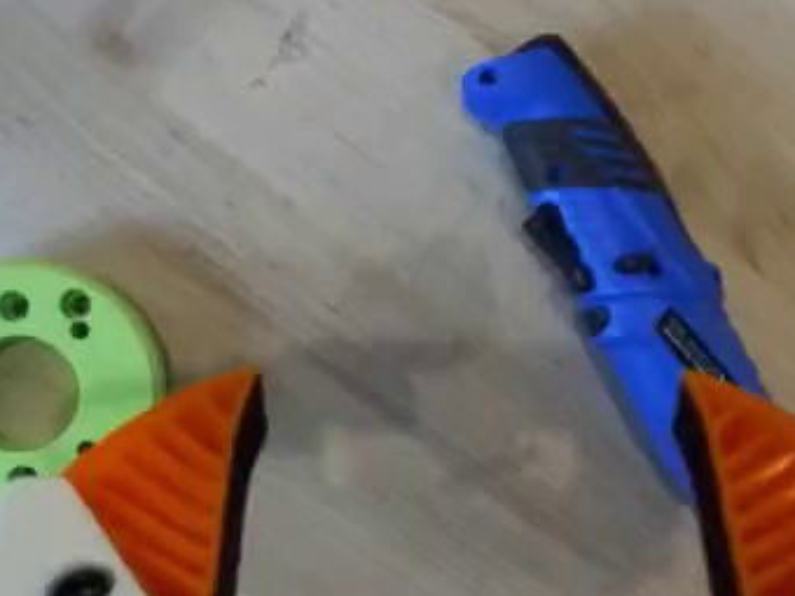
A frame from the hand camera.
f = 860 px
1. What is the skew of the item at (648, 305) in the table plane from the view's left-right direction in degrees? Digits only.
61
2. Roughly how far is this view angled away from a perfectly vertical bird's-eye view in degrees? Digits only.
8
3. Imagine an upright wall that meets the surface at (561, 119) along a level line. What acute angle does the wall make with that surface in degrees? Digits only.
80
